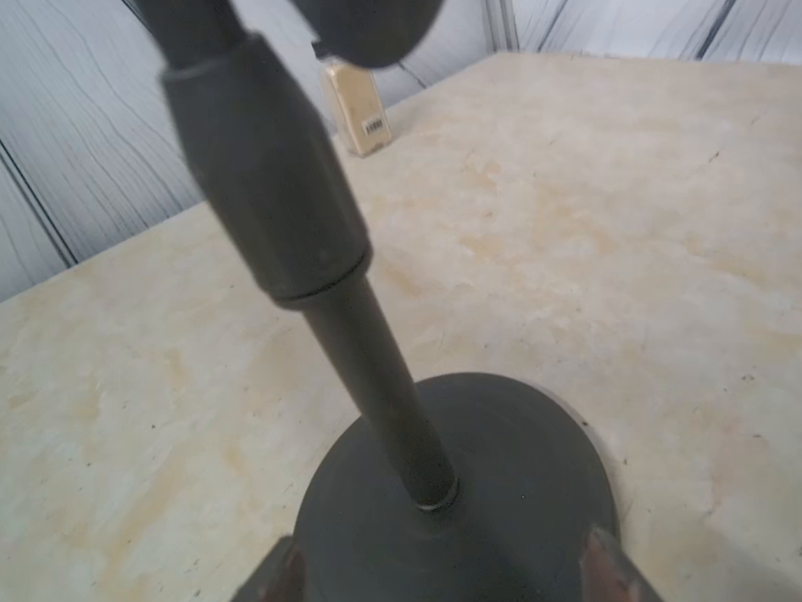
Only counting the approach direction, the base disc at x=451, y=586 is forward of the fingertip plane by 23 mm.
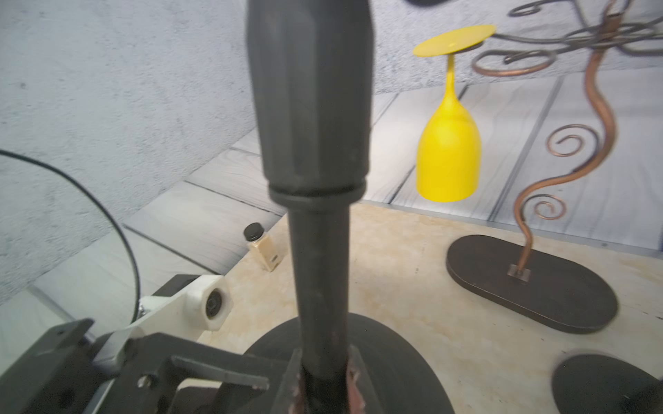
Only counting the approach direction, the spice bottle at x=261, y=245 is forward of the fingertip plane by 355 mm.
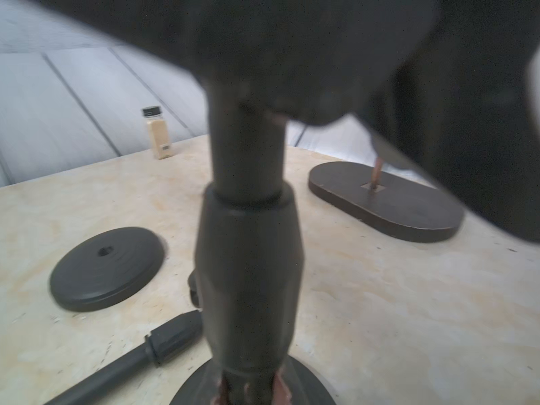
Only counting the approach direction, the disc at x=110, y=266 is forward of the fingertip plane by 124 mm.
